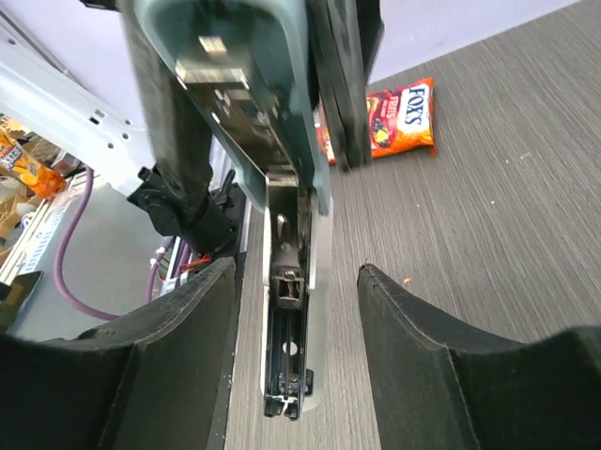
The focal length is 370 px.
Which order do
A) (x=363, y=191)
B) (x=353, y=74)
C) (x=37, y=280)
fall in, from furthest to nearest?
(x=37, y=280) → (x=363, y=191) → (x=353, y=74)

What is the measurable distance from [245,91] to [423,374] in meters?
0.069

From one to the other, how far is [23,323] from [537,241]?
2.373 feet

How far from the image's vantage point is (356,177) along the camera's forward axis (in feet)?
1.525

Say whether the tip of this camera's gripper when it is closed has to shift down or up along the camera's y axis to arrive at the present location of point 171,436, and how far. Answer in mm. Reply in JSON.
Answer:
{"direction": "down", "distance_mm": 29}

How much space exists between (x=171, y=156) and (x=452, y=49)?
25.13 inches

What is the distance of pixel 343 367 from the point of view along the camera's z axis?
32.7cm

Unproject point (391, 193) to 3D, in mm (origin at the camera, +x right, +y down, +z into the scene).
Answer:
(103, -36, 425)

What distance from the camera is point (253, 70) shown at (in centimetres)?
7.7

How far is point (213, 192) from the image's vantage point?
560mm

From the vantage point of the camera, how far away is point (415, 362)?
74mm

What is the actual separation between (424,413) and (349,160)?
5.2 centimetres

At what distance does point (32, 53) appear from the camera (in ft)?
1.070

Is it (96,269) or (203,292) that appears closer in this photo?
(203,292)

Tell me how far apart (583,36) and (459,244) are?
12.88 inches

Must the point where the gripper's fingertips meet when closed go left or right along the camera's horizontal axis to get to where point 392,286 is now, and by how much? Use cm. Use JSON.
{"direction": "right", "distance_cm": 3.1}

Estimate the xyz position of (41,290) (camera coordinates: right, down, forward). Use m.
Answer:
(-0.443, 0.112, 0.620)

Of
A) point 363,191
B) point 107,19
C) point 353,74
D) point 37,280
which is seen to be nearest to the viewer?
point 353,74

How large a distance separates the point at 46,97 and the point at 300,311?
12.63 inches

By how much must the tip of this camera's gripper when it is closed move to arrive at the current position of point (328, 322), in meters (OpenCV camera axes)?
(0.029, 0.079, 0.211)

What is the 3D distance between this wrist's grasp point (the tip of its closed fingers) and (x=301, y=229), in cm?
2.1

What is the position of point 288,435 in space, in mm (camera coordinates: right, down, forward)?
(-11, 181, 312)

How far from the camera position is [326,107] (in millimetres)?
74

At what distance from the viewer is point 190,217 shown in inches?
16.26

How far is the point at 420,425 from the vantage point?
0.073 m

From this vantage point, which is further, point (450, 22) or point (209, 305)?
point (450, 22)
